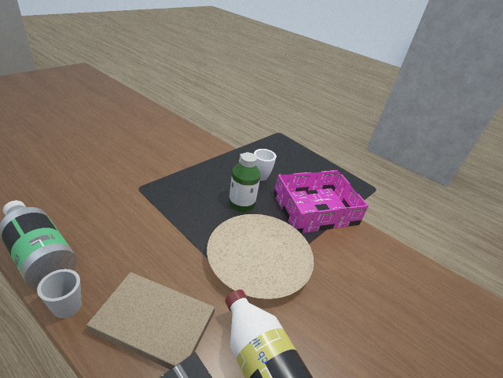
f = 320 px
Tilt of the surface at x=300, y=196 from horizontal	0°
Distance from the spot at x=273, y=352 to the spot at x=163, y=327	15.3 centimetres
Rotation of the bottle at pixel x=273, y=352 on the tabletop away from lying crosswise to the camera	61°
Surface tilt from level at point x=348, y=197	90°
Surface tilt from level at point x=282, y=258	0°
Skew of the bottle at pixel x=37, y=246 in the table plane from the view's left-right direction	45°
